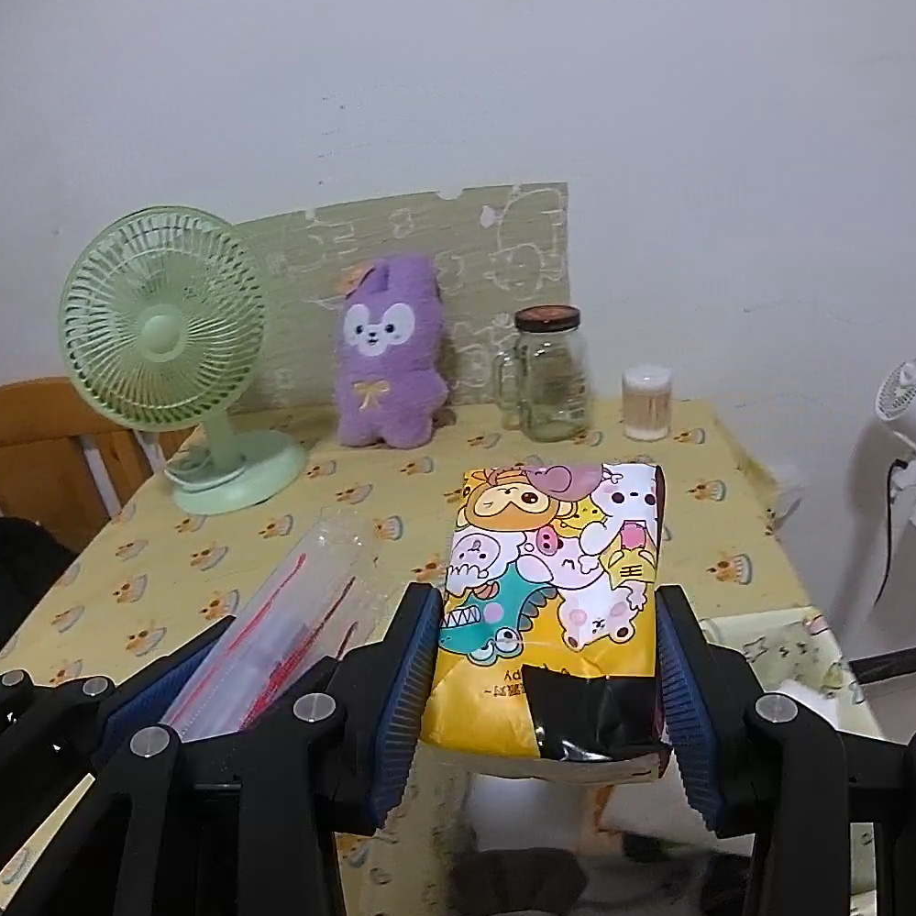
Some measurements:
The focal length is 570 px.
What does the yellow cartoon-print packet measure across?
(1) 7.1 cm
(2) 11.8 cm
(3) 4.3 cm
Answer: 3
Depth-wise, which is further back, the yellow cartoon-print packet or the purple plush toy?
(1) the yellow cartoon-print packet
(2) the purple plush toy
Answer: 2
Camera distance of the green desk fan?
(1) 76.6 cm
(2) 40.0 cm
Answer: 2
